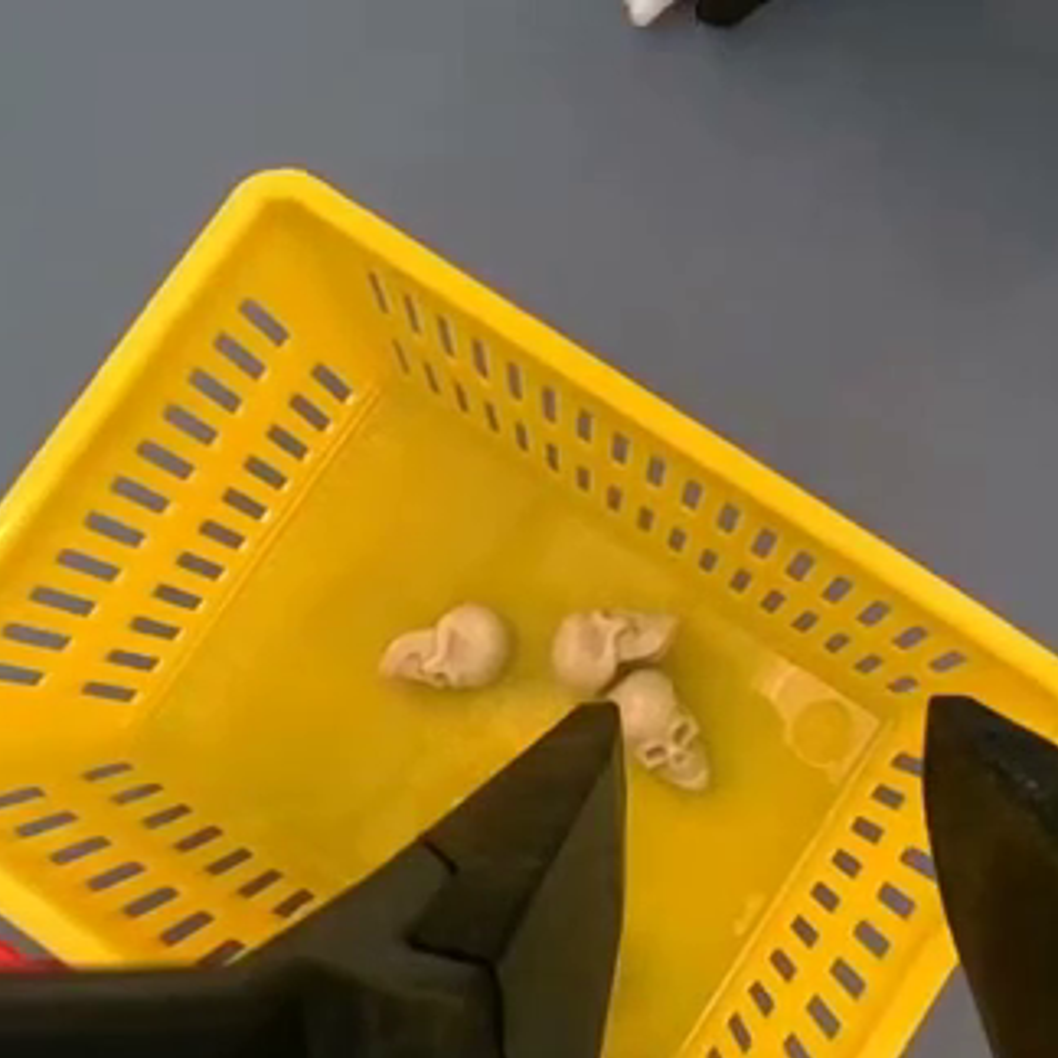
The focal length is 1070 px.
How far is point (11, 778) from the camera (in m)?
0.173
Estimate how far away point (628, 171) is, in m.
0.227
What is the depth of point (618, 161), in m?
0.227
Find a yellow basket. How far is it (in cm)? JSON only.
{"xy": [341, 458], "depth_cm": 21.3}
